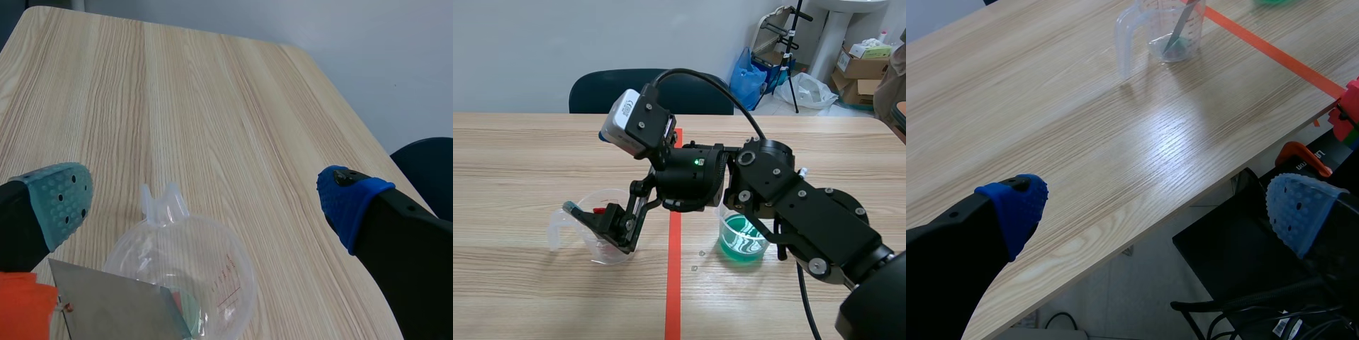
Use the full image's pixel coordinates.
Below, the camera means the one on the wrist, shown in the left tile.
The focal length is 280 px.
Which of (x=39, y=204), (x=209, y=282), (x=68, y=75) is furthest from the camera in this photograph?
(x=68, y=75)

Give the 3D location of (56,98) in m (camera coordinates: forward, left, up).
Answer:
(0.366, 0.234, 0.094)

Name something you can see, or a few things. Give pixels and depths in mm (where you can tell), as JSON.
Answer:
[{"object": "cup", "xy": [186, 277], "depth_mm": 244}, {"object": "grey metal sheet", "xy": [117, 306]}]

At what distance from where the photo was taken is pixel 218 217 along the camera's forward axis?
306mm

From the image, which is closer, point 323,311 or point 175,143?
point 323,311

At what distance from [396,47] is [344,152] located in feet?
1.119

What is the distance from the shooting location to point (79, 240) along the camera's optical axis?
9.95 inches

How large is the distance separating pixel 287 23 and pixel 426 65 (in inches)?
12.65

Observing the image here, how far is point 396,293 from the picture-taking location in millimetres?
78

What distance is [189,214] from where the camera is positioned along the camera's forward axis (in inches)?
8.07

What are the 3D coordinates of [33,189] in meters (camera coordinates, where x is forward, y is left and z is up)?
(0.080, 0.058, -0.006)

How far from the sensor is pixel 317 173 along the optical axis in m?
0.392

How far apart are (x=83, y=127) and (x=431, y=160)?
1.684 feet

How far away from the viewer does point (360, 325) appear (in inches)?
10.34

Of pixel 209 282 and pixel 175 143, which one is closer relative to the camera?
pixel 209 282

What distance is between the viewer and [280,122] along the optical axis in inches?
17.80

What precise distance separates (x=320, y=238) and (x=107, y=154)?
0.879 feet

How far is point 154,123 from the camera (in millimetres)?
379
